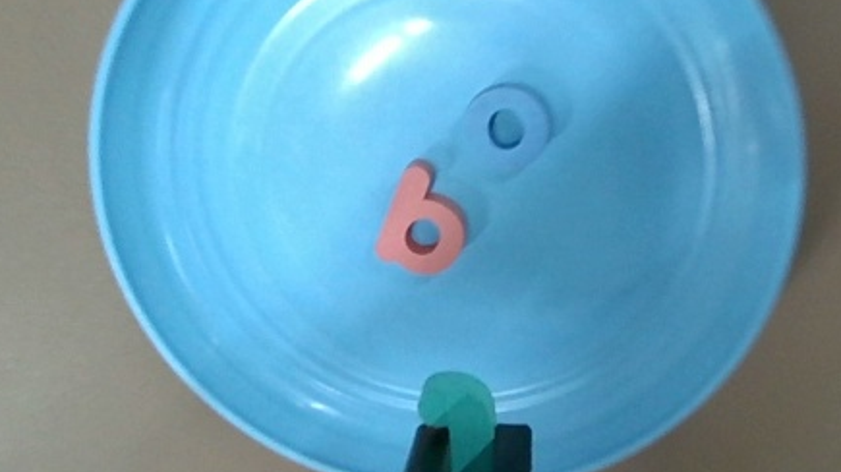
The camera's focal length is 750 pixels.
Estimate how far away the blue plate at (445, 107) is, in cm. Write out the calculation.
Real size: about 19.5 cm
Edges: (91, 156), (803, 147)
Apparent size = sqrt((803 - 91)^2 + (156 - 147)^2) = 712 px
Distance from the camera = focal length * real size / apparent size = 750 * 19.5 / 712 = 20.5 cm
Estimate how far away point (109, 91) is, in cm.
20.0
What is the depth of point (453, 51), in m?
0.216
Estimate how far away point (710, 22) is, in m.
0.203
